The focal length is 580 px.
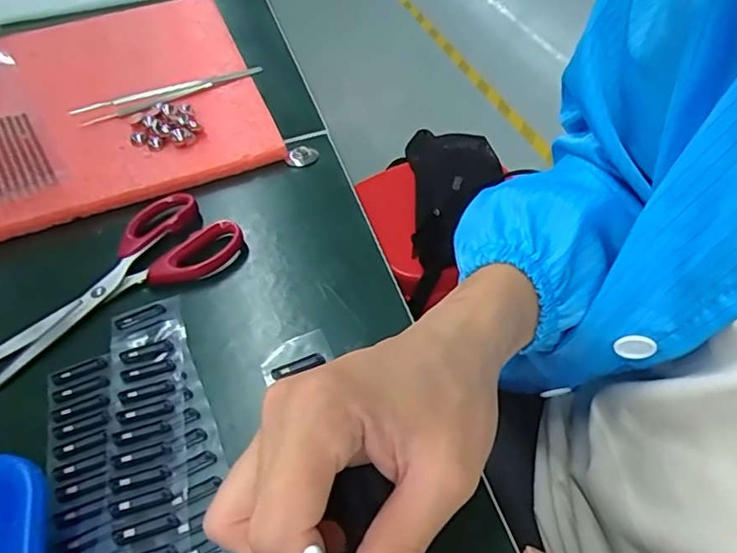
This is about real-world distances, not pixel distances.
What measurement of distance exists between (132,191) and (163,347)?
0.146m

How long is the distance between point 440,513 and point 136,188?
31.9 centimetres

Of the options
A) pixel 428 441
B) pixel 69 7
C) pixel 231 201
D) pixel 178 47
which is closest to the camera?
pixel 428 441

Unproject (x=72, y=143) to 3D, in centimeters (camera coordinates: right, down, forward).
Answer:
(-22.7, -10.2, 46.3)

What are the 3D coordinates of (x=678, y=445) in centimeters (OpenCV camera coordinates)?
(14.8, 8.1, 26.8)

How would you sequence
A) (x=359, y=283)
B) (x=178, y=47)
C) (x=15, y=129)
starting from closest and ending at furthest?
(x=359, y=283), (x=15, y=129), (x=178, y=47)

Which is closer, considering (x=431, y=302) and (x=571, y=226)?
(x=571, y=226)

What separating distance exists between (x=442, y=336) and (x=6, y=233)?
0.324 metres

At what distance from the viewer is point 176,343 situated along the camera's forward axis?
0.323 metres

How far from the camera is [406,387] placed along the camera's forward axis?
0.207 m

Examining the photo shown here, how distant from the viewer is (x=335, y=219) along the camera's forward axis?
386 millimetres

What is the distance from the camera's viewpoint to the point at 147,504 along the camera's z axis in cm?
26.1

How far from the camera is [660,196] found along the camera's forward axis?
0.231m

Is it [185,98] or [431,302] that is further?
[431,302]

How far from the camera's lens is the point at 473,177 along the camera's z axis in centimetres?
78.2

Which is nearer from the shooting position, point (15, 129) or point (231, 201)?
point (231, 201)

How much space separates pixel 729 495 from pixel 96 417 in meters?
0.295

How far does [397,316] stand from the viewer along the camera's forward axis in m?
0.321

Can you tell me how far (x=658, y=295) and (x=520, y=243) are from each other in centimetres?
6.8

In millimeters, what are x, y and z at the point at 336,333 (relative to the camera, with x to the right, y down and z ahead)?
(-17, 31, 317)

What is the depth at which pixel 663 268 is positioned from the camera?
249mm

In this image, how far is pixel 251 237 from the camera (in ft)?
1.254

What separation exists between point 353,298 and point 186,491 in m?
0.130
